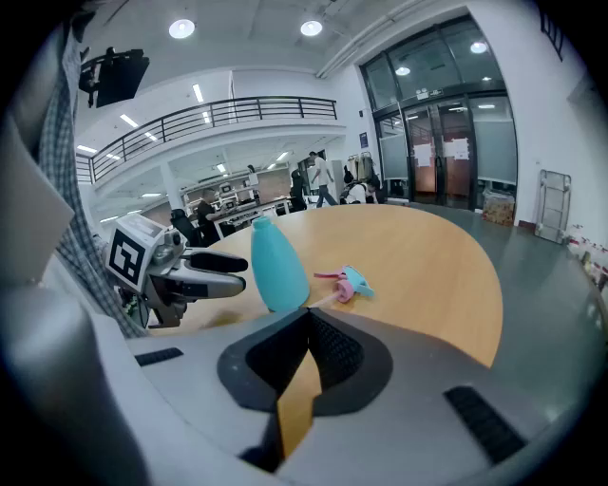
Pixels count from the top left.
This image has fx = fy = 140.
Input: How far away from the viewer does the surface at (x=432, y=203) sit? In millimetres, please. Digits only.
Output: 2890
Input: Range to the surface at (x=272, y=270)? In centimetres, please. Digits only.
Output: 19.7
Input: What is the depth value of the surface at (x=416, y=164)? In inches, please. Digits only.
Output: 115.1
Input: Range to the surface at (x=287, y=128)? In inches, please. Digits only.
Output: 135.7
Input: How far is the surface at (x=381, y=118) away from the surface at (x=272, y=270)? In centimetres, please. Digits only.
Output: 512.6
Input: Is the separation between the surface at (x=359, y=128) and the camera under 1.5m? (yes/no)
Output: No
